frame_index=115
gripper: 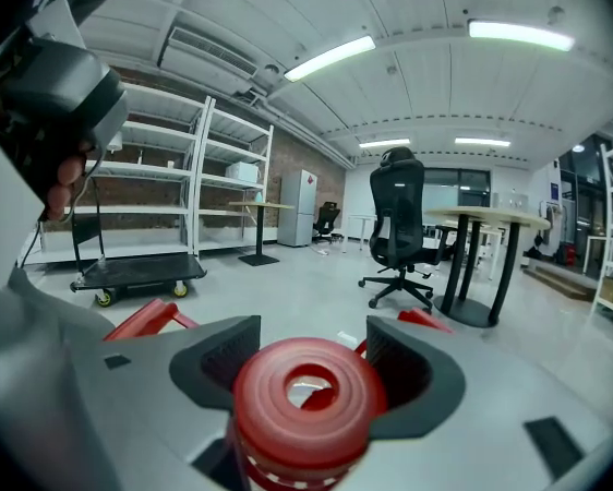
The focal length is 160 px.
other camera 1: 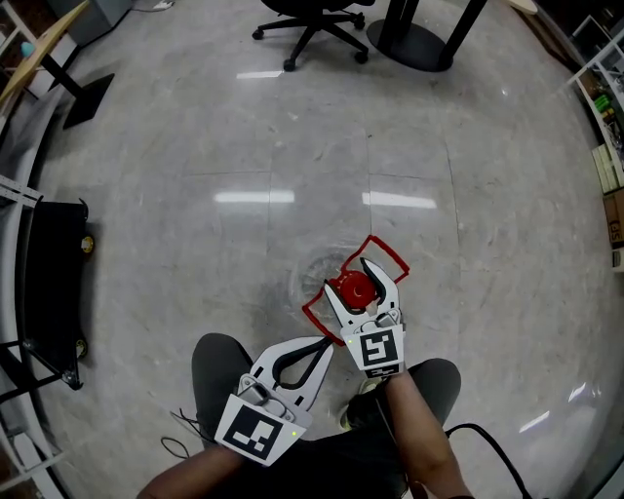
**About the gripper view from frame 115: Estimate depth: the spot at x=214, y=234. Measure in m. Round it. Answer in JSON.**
{"value_m": 2.6}

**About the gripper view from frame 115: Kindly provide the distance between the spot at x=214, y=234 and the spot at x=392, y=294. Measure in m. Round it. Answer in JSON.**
{"value_m": 2.7}

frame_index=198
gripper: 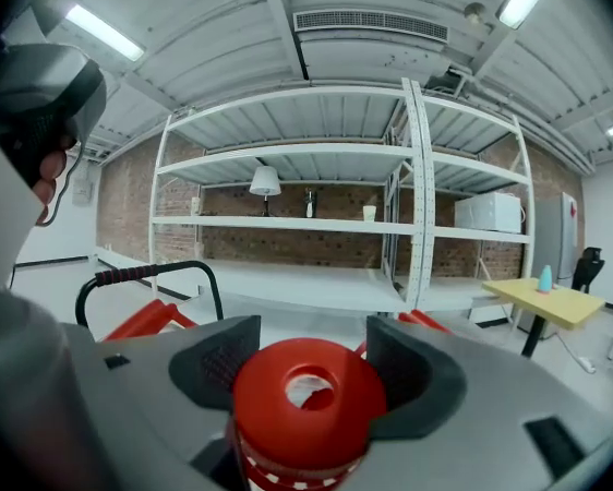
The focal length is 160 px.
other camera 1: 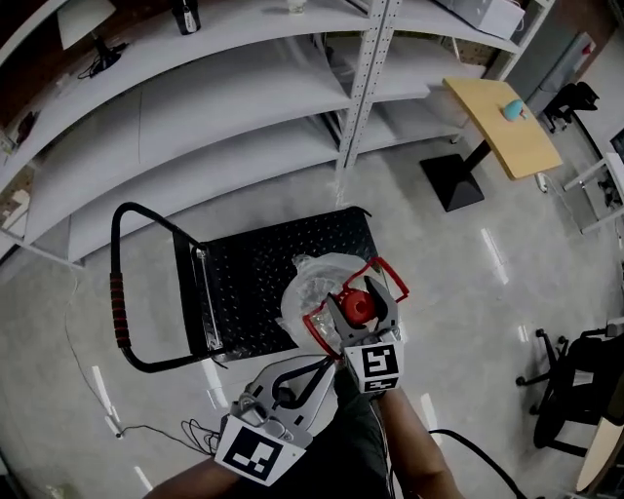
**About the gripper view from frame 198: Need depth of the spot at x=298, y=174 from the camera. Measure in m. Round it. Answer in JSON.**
{"value_m": 1.3}

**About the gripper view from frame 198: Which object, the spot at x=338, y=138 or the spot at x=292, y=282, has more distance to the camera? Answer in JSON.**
{"value": "spot at x=338, y=138"}

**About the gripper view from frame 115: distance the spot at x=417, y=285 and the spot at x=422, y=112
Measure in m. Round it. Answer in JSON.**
{"value_m": 3.5}

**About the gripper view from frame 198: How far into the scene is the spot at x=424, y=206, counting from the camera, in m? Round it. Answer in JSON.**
{"value_m": 0.8}

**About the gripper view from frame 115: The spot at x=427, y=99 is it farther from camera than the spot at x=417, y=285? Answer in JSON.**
{"value": true}

